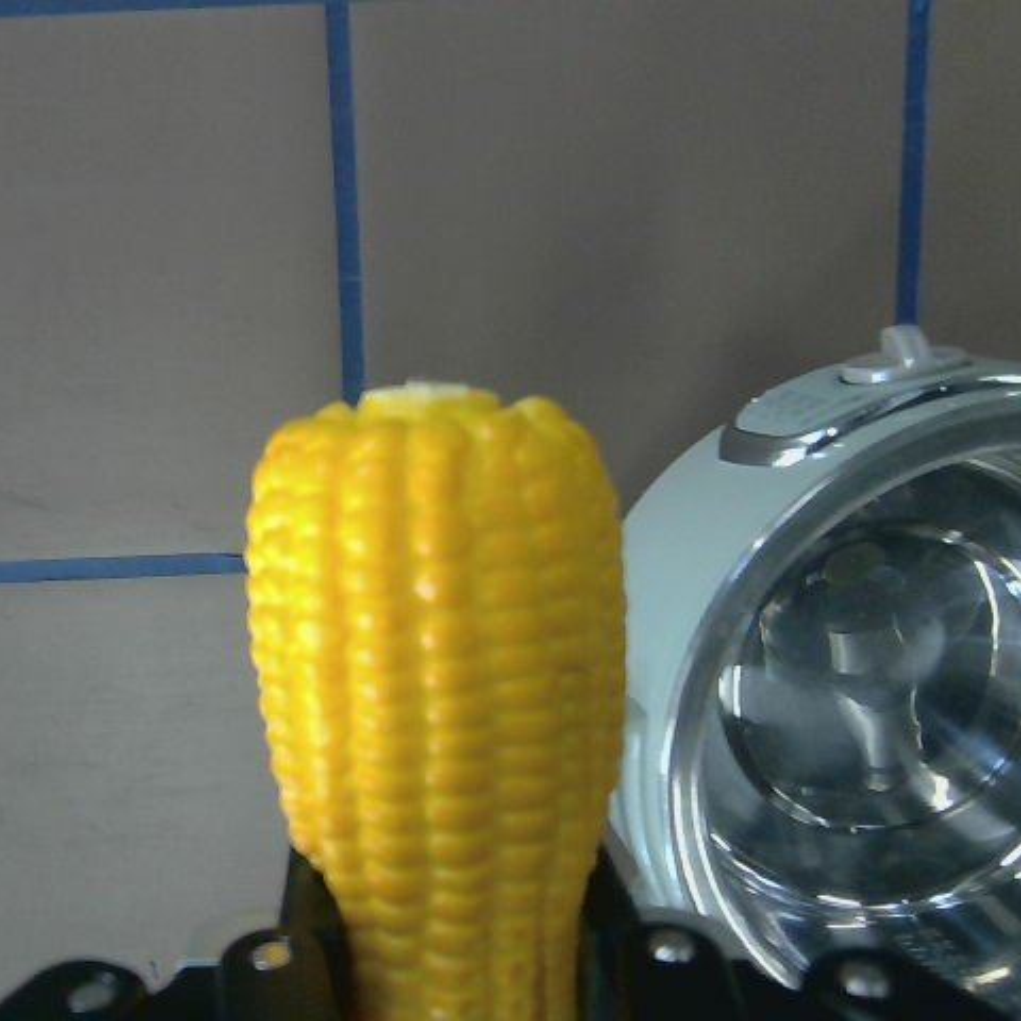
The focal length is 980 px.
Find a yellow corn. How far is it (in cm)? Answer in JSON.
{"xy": [434, 547], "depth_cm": 11.4}
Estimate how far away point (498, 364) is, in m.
0.425
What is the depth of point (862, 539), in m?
0.386
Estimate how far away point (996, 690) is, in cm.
40.1
